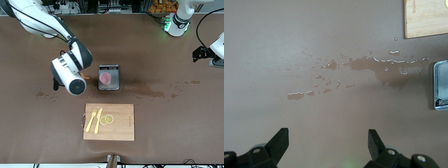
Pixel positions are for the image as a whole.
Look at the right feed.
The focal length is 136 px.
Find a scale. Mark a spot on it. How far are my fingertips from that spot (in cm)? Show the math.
Where the fingertips would meet: at (328, 136), depth ≈ 16.4 cm
Scale: at (441, 85), depth ≈ 51.8 cm
Ahead = object depth − fingertip depth = 51.8 − 16.4 = 35.4 cm
Right of the fingertips ≈ 41.1 cm
Down from the fingertips ≈ -6.2 cm
Straight-line distance = √(ahead² + right² + down²) = √(35.4² + 41.1² + (-6.2)²) = 54.6 cm
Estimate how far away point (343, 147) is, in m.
0.62
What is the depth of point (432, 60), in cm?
53.4
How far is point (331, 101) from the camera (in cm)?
57.6
